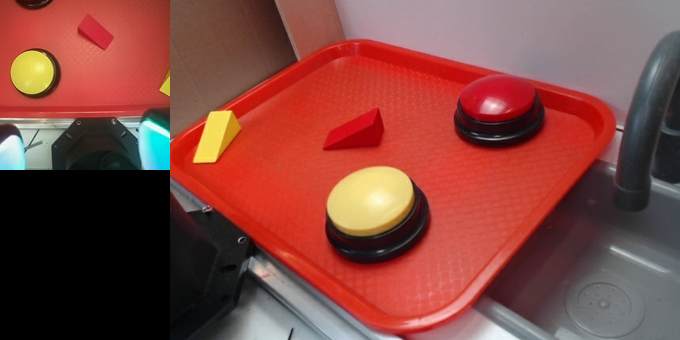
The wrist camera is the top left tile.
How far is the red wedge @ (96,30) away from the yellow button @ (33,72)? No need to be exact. about 125mm
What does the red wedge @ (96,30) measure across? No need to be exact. about 32mm
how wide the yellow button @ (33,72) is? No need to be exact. about 70mm
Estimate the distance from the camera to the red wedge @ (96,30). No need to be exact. about 271mm
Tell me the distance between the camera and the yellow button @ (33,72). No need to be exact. about 251mm
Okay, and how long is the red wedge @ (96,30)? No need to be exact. about 64mm
